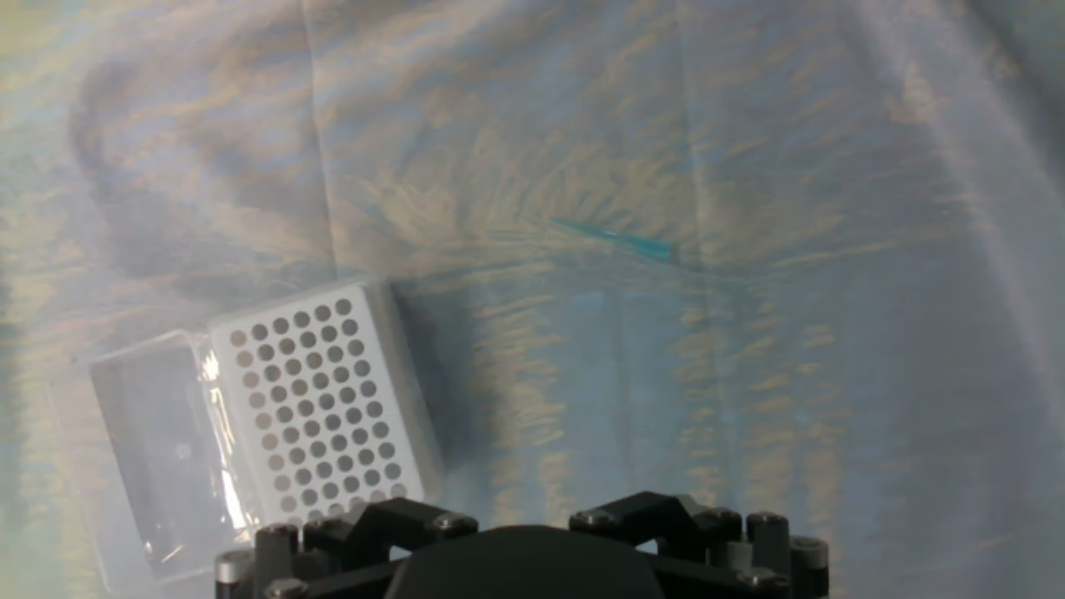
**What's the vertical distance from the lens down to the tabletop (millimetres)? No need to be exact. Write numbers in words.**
Four hundred twenty-five millimetres.

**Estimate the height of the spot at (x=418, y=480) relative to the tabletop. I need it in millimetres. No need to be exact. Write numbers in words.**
Fifty-five millimetres.

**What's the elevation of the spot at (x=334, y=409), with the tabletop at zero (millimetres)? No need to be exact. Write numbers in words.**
Fifty-five millimetres.

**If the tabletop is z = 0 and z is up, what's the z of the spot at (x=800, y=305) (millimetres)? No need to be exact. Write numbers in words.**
Zero millimetres.

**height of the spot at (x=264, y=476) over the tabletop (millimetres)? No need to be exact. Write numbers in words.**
Fifty-four millimetres.

